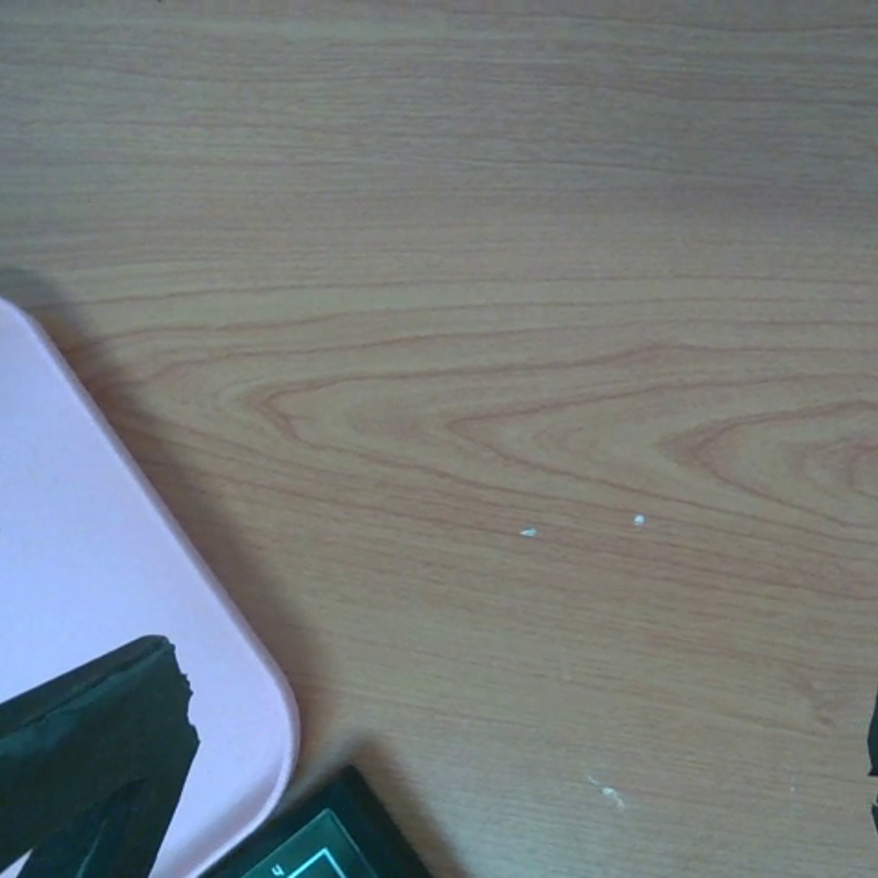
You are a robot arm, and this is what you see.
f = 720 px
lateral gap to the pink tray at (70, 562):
16.5 centimeters left
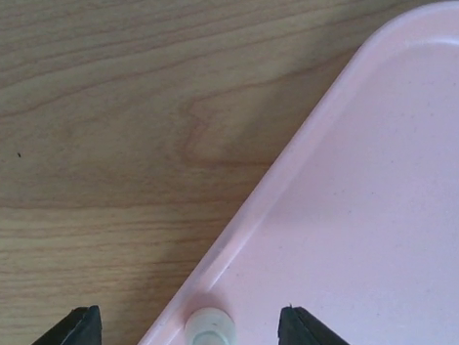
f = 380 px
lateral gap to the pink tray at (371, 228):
6.0 centimeters right
